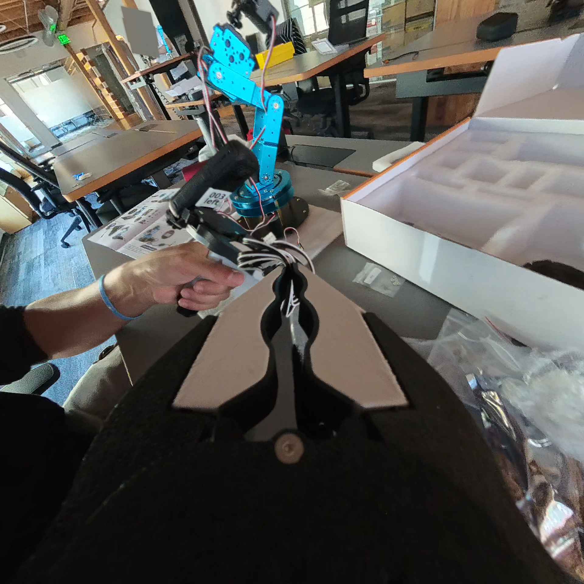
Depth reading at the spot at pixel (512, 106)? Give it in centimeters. 42.6cm.
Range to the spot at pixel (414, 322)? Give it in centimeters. 28.6cm.
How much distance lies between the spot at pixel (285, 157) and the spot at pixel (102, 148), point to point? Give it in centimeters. 154.5cm.
